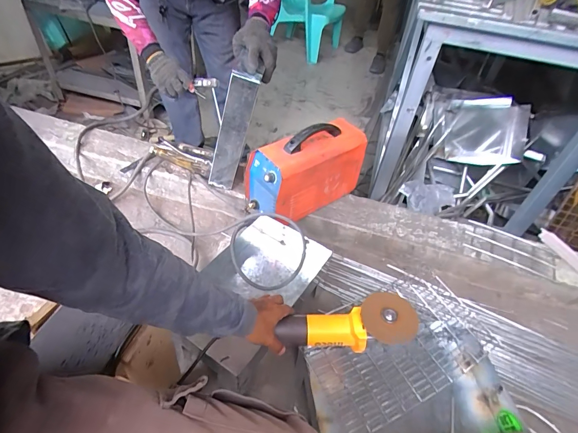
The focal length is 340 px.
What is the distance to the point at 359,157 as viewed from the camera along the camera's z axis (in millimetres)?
1020

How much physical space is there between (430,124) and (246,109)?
1.23m

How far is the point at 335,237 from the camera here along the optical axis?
1.05 metres

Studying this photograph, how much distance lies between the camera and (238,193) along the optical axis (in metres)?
1.06

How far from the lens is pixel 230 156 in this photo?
0.95 metres

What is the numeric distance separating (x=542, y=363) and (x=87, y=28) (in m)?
2.77

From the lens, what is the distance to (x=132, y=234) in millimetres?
370

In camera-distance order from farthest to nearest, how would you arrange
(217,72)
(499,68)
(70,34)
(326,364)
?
(70,34)
(499,68)
(217,72)
(326,364)

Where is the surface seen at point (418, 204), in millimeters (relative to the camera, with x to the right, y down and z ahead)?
(507, -49, 1344)

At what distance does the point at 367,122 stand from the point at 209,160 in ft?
4.95

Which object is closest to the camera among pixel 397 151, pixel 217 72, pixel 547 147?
pixel 397 151

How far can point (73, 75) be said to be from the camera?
2.04 m

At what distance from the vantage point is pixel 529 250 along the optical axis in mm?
988

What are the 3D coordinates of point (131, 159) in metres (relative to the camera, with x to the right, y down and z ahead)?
(-0.518, -0.186, 1.122)

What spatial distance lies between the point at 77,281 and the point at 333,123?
0.81 metres

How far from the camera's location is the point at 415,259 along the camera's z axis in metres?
1.01

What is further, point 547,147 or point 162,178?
point 547,147

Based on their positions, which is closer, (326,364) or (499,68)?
(326,364)

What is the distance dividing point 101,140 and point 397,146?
1023 millimetres

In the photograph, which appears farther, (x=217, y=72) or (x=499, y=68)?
(x=499, y=68)

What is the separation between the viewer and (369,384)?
624 millimetres

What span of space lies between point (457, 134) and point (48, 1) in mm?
2042

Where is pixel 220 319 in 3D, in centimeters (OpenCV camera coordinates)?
(-9.8, 14.8, 49.1)
